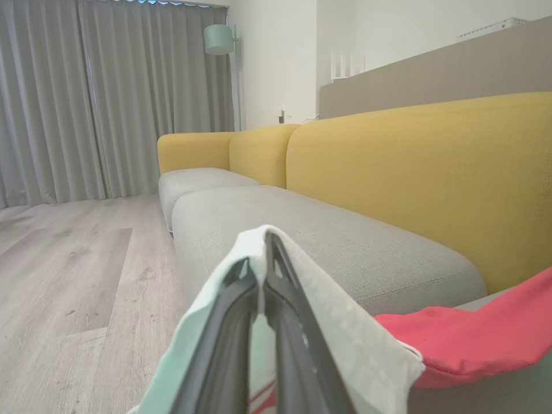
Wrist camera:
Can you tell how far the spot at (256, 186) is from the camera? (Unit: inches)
57.0 inches or so.
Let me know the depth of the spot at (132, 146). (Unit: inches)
The camera is 123.6 inches from the spot at (132, 146).
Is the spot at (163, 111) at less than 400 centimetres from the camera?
Yes
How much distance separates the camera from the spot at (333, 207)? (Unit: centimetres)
Its depth is about 96.9 centimetres.
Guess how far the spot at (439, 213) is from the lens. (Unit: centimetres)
I'd estimate 72.1 centimetres.
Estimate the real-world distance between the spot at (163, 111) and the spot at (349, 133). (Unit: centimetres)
Looks like 279.2 centimetres.
